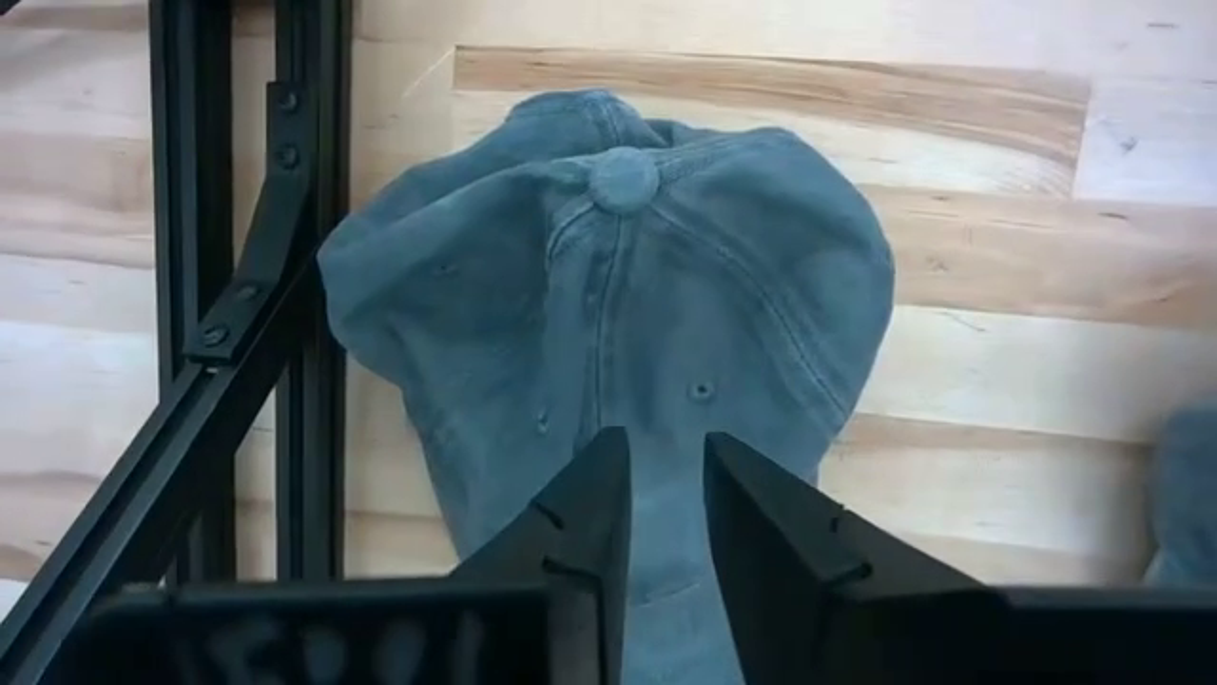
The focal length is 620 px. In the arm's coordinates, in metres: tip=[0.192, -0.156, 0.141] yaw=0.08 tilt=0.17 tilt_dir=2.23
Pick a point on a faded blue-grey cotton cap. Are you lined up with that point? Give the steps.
Faded blue-grey cotton cap: pixel (628, 326)
Spot straight below the gripper: (673, 349)
Error right in the picture ≈ -0.014 m
Error up in the picture ≈ 0.008 m
Picture right, in the arm's axes = (cos(yaw), sin(yaw)) = (cos(0.08), sin(0.08)) = (0.997, 0.080)
Picture up, in the arm's axes = (-sin(yaw), cos(yaw)) = (-0.080, 0.997)
Move = error right × picture right + error up × picture up = -0.014 × (0.997, 0.080) + 0.008 × (-0.080, 0.997) = (-0.015, 0.007) m
New position = tip + move = (0.192, -0.156) + (-0.015, 0.007) = (0.177, -0.149) m
Length of the move = √((-0.015)² + 0.007²) = 0.017 m
Lined up (within 0.02 m)? 0.017 < 0.02, so yes
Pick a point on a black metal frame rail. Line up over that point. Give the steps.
Black metal frame rail: pixel (229, 326)
Spot straight below the gripper: (673, 349)
Error right in the picture ≈ -0.166 m
Error up in the picture ≈ 0.001 m
Picture right, in the arm's axes = (cos(yaw), sin(yaw)) = (cos(0.08), sin(0.08)) = (0.997, 0.080)
Picture up, in the arm's axes = (-sin(yaw), cos(yaw)) = (-0.080, 0.997)
Move = error right × picture right + error up × picture up = -0.166 × (0.997, 0.080) + 0.001 × (-0.080, 0.997) = (-0.166, -0.012) m
New position = tip + move = (0.192, -0.156) + (-0.166, -0.012) = (0.026, -0.168) m
Length of the move = √((-0.166)² + (-0.012)²) = 0.166 m
Lined up before moving (within 0.02 m)? 0.166 ≥ 0.02, so no
